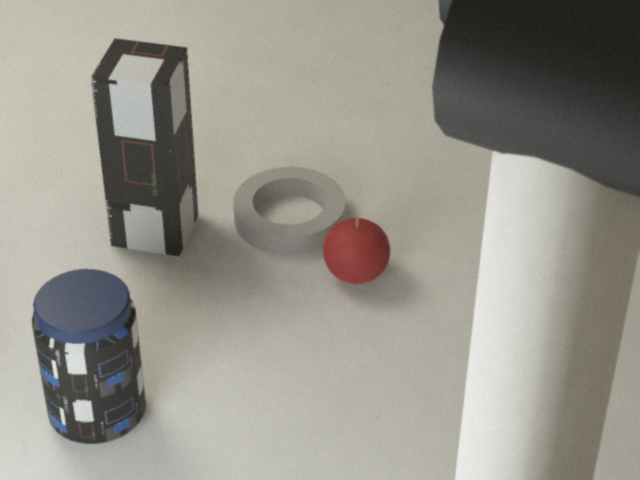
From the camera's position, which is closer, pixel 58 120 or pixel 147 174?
pixel 147 174

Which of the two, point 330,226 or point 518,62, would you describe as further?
point 330,226

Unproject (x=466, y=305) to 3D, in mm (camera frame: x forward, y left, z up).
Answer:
(1394, -142, -63)

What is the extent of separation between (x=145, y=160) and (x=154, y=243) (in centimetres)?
10.4

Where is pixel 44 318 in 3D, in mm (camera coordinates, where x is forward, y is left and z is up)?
(1179, 226, -64)

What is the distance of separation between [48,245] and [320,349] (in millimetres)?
314

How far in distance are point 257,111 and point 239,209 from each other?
209 millimetres

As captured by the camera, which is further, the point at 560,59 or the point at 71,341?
the point at 71,341

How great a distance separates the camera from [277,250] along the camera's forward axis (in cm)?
144.7

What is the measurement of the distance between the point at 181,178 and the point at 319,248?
15.8 centimetres

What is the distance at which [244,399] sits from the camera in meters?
1.298

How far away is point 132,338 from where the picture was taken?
120.8 centimetres

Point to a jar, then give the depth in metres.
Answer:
(89, 356), 1.181 metres

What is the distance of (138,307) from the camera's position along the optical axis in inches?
54.74

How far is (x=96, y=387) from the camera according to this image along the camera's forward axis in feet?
3.955

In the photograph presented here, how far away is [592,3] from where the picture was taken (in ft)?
1.851

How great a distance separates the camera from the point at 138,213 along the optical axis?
142.2 cm

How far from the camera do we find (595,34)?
0.559 meters

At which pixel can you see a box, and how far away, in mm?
(146, 145), 1364 mm
